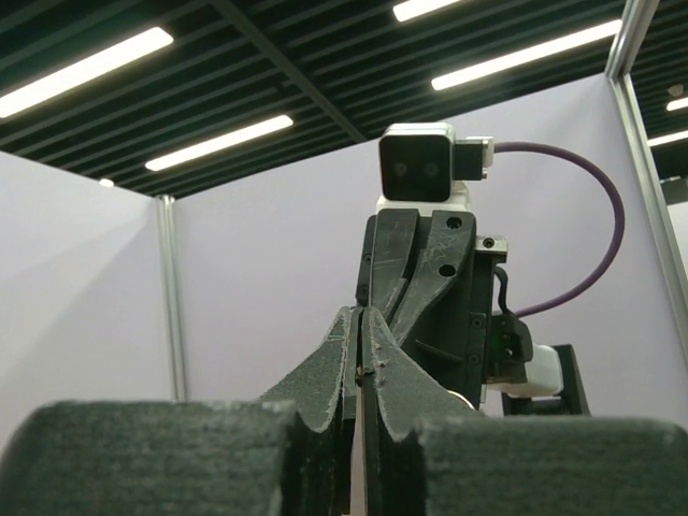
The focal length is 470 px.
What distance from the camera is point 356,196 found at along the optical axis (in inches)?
38.81

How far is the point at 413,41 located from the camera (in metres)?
2.79

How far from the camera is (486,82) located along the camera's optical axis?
3179 mm

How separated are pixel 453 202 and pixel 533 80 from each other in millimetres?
3377

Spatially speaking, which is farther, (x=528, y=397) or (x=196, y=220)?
(x=196, y=220)

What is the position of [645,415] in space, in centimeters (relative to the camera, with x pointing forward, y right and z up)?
(74.0, 49.9, -26.1)

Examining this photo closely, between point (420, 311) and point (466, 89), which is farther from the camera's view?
point (466, 89)

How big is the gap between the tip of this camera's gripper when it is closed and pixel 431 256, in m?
0.08

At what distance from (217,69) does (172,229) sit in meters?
2.02

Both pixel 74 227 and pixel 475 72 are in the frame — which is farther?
pixel 475 72

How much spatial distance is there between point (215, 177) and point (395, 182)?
4.02 metres

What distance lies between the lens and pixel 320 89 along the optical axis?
3123mm

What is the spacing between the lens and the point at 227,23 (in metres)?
2.50

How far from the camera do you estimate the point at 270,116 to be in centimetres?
333.9

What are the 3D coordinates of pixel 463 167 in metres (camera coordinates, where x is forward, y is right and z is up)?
(0.269, 0.070, 0.053)

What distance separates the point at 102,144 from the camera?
3.51 metres

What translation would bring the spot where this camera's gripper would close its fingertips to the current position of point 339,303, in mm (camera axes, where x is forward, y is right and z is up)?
(824, -14, -77)

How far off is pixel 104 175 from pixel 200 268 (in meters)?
3.21

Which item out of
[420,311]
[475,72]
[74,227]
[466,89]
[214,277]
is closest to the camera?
[420,311]

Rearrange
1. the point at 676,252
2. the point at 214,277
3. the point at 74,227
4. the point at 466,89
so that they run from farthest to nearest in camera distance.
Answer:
the point at 466,89 → the point at 214,277 → the point at 74,227 → the point at 676,252

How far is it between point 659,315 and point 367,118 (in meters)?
3.01

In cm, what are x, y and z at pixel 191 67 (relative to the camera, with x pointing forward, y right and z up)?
(282.7, -91.0, 114.6)

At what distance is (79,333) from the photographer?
900 millimetres

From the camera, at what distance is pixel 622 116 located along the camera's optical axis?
2.625 ft

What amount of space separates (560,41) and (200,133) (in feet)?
8.28

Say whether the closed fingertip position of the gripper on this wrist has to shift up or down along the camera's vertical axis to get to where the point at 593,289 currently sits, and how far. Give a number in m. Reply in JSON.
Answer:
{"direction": "down", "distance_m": 0.037}

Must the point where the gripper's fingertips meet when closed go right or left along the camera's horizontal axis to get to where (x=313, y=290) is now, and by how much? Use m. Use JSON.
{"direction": "left", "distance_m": 0.069}
